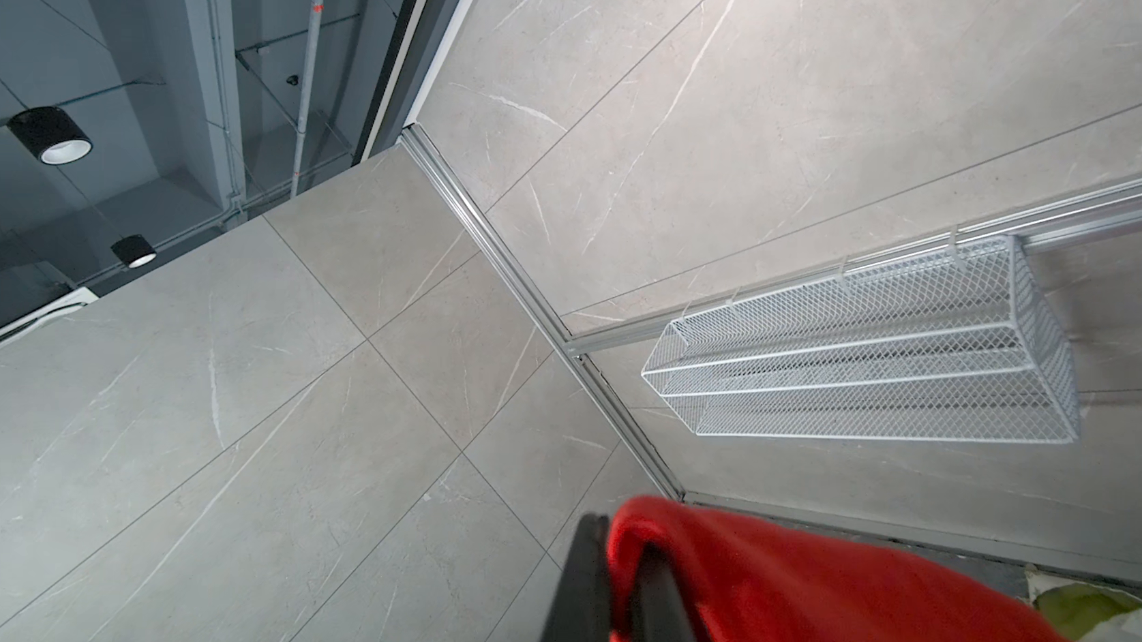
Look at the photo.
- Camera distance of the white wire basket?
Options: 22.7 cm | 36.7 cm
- 36.7 cm
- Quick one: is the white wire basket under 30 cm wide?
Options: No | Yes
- Yes
